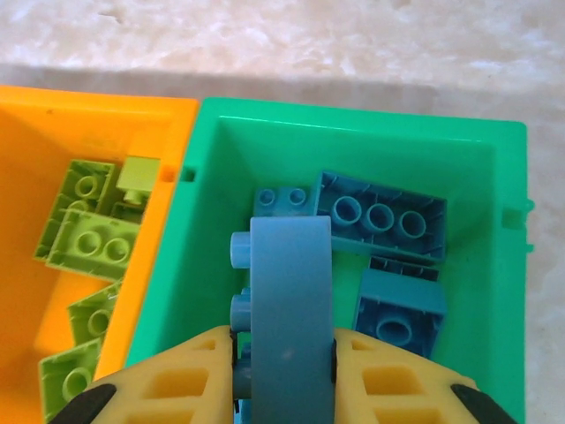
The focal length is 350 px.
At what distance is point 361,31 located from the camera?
0.233 meters

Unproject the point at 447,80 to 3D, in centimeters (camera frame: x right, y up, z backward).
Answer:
(10.1, 8.3, -21.1)

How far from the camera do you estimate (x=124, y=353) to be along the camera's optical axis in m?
0.117

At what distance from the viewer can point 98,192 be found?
0.206 meters

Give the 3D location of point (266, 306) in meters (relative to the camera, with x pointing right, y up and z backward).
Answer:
(-0.004, -0.021, -0.079)

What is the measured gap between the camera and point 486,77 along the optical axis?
0.207 meters

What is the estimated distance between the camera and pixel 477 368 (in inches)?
4.13

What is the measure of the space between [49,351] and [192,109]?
170mm

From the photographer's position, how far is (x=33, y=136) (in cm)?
18.1

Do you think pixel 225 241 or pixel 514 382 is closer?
pixel 514 382

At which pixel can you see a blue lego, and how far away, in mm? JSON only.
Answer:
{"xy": [287, 291], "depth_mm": 79}

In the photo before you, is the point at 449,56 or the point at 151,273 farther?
the point at 449,56

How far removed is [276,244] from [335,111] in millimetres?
71

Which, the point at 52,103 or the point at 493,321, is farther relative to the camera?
the point at 52,103

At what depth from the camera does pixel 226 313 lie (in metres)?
0.170

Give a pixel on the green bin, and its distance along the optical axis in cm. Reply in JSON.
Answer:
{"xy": [494, 221], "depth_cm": 10.8}

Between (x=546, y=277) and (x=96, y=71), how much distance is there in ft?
1.068

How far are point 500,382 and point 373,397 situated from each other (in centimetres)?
6.0

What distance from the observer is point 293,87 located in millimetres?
230
